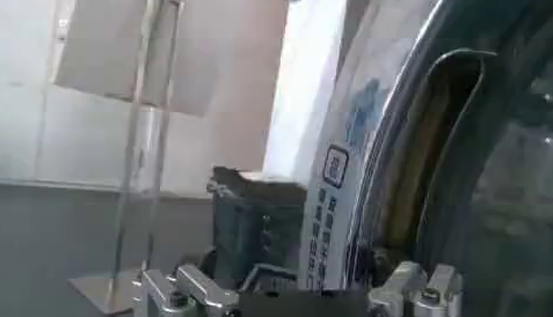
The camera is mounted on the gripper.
Query: Camera-to-point at x=356, y=237 range? [inches] Reply in plain English.
Result: That's 7.8 inches.
Query: Camera-to-point at x=350, y=130 range? [inches] Reply in plain English.
Result: That's 7.8 inches.
Query: Camera-to-point at x=368, y=90 range? [inches] Reply in plain English.
Result: That's 7.6 inches.
Query: Camera-to-point at x=398, y=178 range? [inches] Reply in plain English.
Result: That's 7.9 inches.
Query: Camera-to-point at x=158, y=100 range? [inches] Reply in plain English.
Result: That's 53.5 inches.
Query: Camera-to-point at x=78, y=278 range? [inches] Reply in plain English.
Result: That's 55.1 inches.
